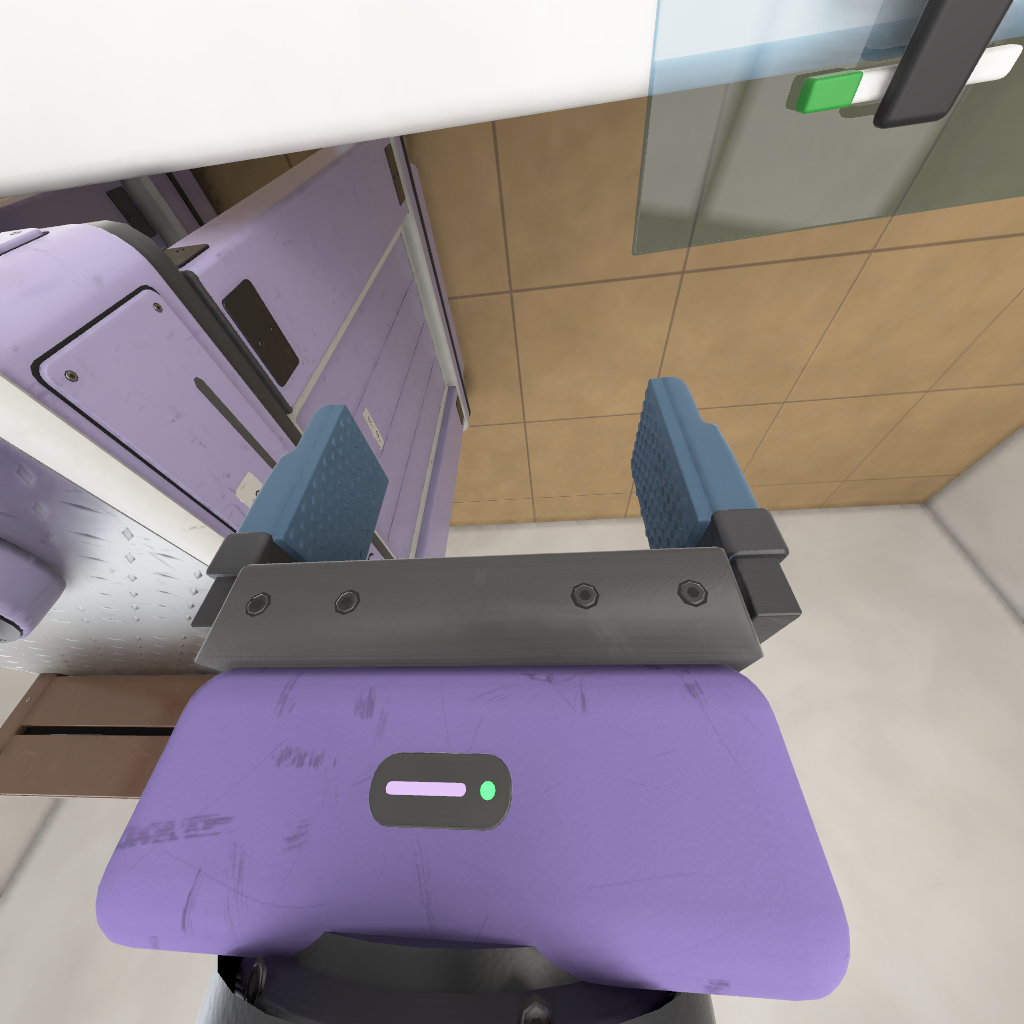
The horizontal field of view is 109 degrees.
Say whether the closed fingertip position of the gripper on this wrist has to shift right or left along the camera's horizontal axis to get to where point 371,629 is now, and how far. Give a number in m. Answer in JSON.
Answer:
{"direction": "left", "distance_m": 0.020}

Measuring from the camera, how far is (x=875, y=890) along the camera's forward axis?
1.011m

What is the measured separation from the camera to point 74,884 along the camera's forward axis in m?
1.210

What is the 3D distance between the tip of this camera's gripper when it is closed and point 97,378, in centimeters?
22.3

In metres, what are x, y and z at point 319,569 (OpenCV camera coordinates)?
(-0.038, 0.011, 0.072)

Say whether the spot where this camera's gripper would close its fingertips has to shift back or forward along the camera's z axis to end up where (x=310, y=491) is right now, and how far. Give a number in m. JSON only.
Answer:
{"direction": "back", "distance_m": 0.030}

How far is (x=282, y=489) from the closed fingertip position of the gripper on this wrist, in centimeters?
6.8

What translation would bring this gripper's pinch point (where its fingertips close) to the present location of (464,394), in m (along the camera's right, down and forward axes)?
(-0.139, -0.328, 0.974)

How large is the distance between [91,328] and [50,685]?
2.234 ft

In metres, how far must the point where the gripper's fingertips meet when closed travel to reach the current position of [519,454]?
1.373

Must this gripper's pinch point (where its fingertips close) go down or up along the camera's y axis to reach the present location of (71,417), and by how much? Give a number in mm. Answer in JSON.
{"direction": "up", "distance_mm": 20}

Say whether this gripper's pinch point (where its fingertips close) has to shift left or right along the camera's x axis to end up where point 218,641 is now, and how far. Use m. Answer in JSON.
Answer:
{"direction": "left", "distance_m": 0.048}

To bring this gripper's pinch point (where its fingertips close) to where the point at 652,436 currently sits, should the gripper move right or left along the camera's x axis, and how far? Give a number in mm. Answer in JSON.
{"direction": "right", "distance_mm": 45}

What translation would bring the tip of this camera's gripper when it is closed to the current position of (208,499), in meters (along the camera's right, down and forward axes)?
(-0.202, 0.018, 0.120)

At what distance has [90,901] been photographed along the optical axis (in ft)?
3.872

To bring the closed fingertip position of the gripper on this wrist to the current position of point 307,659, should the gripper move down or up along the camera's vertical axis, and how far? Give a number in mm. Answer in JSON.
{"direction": "down", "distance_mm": 51}

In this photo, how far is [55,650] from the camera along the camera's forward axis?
0.452 m

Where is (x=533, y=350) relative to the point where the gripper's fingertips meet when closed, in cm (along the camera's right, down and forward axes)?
(7.1, -47.2, 99.9)

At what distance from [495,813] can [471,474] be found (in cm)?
156.4

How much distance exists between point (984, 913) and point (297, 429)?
1.948 metres
